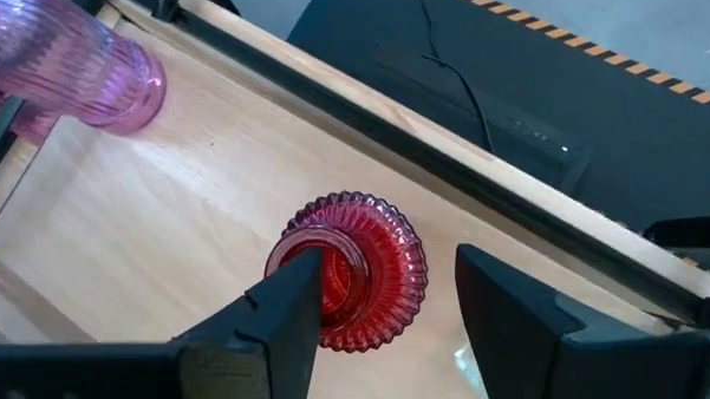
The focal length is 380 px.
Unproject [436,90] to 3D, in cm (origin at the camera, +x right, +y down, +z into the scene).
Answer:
(16.0, -21.4, 74.9)

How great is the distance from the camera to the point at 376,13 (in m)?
1.28

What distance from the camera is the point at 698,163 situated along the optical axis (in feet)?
3.43

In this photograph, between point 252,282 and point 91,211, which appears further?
point 91,211

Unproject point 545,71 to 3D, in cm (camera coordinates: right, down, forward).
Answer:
(57.9, -39.0, 115.7)

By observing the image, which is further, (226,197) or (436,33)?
(436,33)

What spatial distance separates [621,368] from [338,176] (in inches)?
7.78

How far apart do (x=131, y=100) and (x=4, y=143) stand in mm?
358

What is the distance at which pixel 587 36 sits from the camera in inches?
46.57

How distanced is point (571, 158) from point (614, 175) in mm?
519

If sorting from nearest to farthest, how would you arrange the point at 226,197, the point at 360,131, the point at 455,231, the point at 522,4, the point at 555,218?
the point at 455,231 → the point at 226,197 → the point at 555,218 → the point at 360,131 → the point at 522,4

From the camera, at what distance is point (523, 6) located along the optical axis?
1.23 m

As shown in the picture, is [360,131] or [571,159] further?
[571,159]

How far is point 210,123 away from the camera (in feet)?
0.84

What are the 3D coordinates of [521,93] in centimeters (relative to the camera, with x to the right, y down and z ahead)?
(50.5, -32.1, 115.6)

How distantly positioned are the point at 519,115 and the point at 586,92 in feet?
1.92

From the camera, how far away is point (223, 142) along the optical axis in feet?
0.83

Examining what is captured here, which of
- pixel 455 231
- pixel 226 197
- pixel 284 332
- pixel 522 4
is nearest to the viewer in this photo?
pixel 284 332

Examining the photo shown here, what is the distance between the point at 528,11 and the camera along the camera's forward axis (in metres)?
1.23

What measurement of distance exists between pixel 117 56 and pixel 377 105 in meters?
0.23

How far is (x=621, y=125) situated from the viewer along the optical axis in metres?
1.09

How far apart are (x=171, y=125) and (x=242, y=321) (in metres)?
0.24

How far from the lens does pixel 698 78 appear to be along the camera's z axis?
1.11 metres
